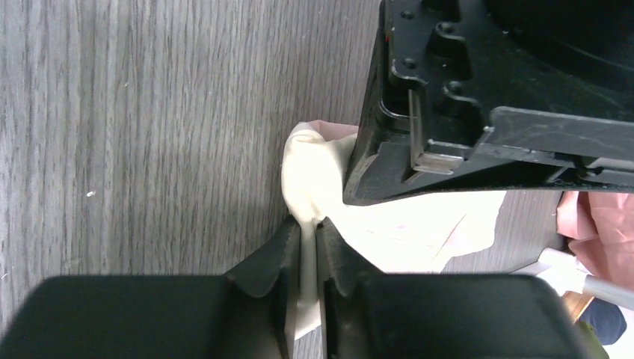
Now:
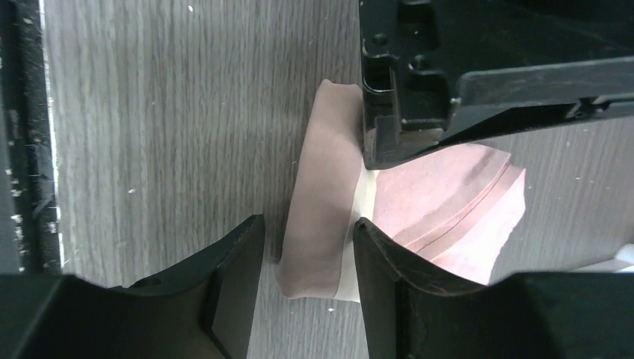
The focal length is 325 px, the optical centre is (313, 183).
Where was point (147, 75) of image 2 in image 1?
[121, 49]
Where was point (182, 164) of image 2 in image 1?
[158, 162]
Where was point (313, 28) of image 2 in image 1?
[307, 21]
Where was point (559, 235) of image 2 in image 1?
[502, 242]
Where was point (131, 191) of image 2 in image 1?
[90, 193]
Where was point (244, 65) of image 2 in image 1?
[235, 52]
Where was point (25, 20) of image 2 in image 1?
out of view
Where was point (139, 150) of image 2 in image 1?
[104, 142]
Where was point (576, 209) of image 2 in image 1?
[514, 218]
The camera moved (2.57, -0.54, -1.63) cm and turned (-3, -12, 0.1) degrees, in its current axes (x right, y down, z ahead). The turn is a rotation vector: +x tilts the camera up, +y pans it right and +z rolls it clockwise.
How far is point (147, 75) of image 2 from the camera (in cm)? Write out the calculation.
In image 1: (121, 49)
Lens distortion: small
Corrected for the turn = (121, 49) rotated by (3, 12, -0.1) degrees = (201, 43)
Parallax in x = 201 − 147 = 54 px
Pixels from centre = 201 − 313 = -112 px
Depth = (focal length × move right − pixels from centre × move ahead) ÷ parallax = (325 × 2.57 − (-112) × (-1.63)) ÷ 54 = (835.25 − 182.56) ÷ 54 = 652.69 ÷ 54 = 12.1 cm
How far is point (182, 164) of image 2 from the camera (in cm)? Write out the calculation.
In image 1: (158, 162)
Lens distortion: small
Corrected for the turn = (158, 162) rotated by (3, 12, -0.1) degrees = (234, 147)
Parallax in x = 234 − 182 = 52 px
Pixels from centre = 234 − 313 = -79 px
Depth = (focal length × move right − pixels from centre × move ahead) ÷ parallax = (325 × 2.57 − (-79) × (-1.63)) ÷ 52 = (835.25 − 128.77) ÷ 52 = 706.48 ÷ 52 = 13.6 cm
